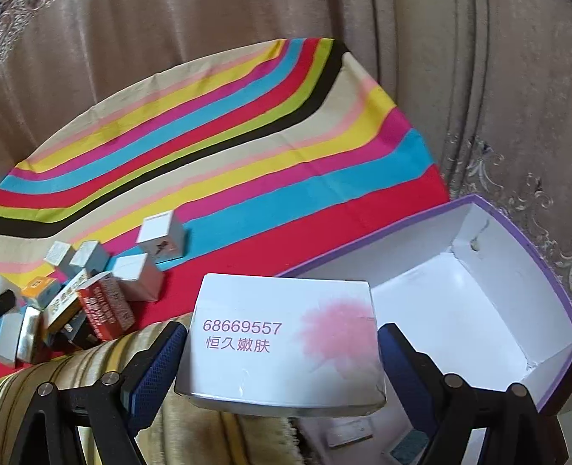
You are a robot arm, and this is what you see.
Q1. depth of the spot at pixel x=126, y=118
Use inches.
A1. That's 20.9 in.

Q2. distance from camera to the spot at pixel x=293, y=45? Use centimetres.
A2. Estimated at 49.1 cm.

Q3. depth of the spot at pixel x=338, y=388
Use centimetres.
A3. 8.5 cm, roughly.

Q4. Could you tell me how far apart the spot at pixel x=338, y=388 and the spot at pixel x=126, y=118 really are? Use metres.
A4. I'd say 0.709 m.

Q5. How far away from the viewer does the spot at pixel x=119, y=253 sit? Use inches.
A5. It's 12.0 in away.

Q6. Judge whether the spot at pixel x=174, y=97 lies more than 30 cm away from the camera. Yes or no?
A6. Yes

